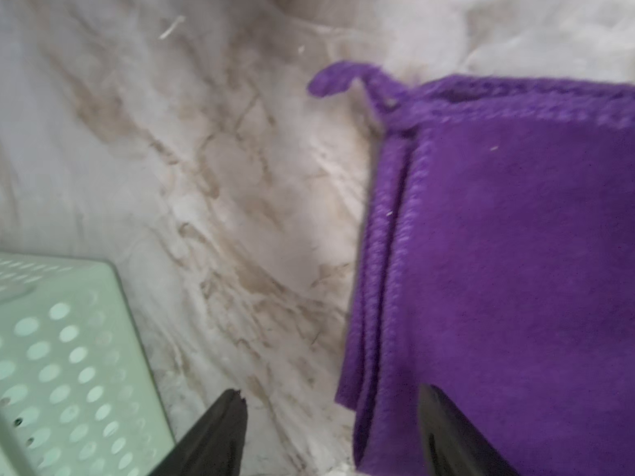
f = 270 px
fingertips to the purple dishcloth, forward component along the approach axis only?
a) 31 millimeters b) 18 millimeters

b) 18 millimeters

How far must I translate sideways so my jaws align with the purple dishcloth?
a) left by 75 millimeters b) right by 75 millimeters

b) right by 75 millimeters

